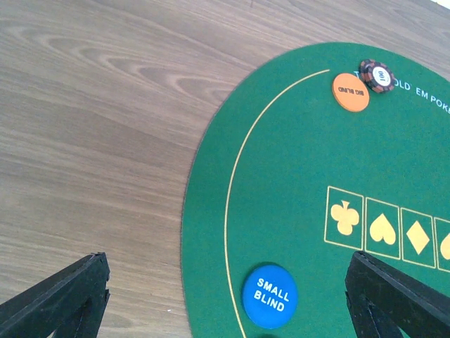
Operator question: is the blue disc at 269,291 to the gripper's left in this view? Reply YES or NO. NO
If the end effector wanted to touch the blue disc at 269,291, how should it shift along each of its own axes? You'd move 3.6 centimetres to the right, 11.2 centimetres down and 8.9 centimetres forward.
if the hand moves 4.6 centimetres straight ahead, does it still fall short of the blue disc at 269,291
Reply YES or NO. YES
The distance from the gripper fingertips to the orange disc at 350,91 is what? That's about 29.3 centimetres.
